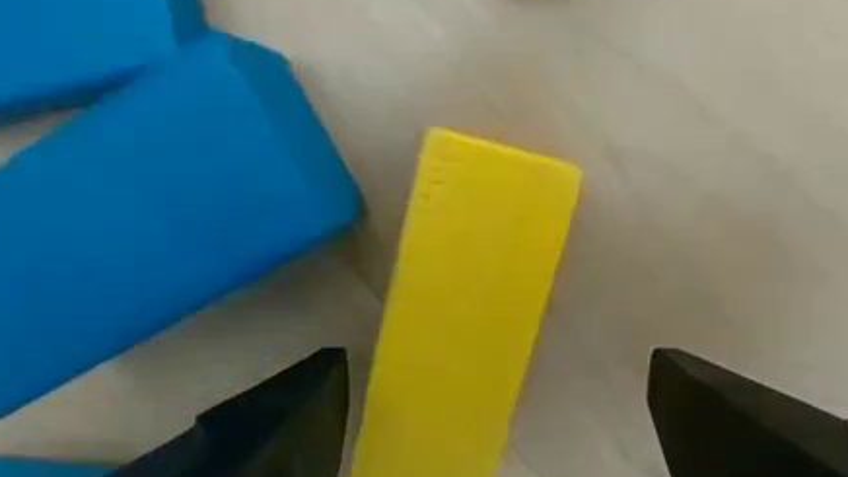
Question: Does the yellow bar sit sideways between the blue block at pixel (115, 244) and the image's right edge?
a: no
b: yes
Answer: b

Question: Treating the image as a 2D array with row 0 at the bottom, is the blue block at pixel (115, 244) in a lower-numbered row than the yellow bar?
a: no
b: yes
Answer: a

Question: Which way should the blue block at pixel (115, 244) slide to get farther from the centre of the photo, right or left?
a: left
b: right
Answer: a

